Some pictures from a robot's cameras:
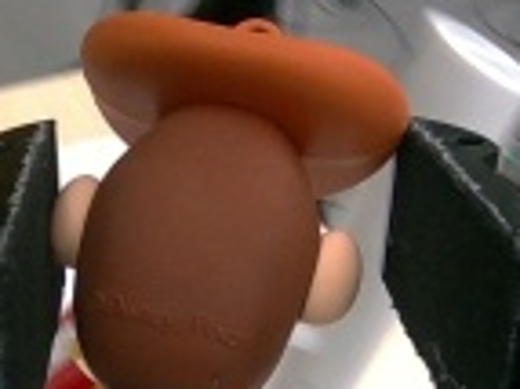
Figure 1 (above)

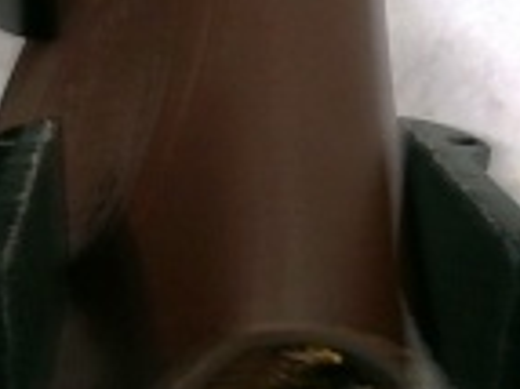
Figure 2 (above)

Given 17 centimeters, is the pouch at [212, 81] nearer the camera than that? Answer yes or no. yes
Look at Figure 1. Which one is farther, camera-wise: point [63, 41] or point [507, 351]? Of point [63, 41] and point [507, 351], the one with the larger depth is point [63, 41].
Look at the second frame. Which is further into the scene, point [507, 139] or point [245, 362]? Of the pair point [507, 139] and point [245, 362], the one farther out is point [507, 139].
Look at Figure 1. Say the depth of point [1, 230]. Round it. The depth of point [1, 230] is 8 centimeters.
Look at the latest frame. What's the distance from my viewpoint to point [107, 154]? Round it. Measured from the camera, point [107, 154] is 10 centimeters away.
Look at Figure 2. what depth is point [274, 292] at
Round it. The range from the camera to point [274, 292] is 8 centimeters.
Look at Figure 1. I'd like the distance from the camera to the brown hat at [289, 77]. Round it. By my estimate, the brown hat at [289, 77] is 10 centimeters from the camera.
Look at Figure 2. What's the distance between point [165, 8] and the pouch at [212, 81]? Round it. The distance from point [165, 8] to the pouch at [212, 81] is 2 centimeters.
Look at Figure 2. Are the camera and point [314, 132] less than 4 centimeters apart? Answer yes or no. no
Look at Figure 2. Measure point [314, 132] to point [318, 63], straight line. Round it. The distance of point [314, 132] from point [318, 63] is about 1 centimeter.
